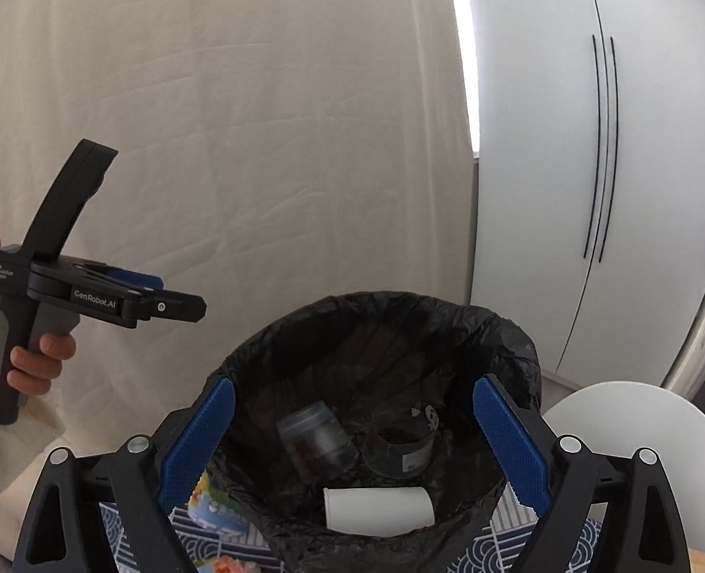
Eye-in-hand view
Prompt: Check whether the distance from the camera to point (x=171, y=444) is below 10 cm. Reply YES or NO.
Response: YES

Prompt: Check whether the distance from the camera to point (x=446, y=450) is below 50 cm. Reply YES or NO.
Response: YES

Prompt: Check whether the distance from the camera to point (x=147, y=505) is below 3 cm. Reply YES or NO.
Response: NO

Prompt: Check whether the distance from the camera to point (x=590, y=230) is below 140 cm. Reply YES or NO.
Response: YES

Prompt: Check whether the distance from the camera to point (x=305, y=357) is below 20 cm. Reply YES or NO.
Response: NO

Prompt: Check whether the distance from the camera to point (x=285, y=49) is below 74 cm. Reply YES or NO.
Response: YES

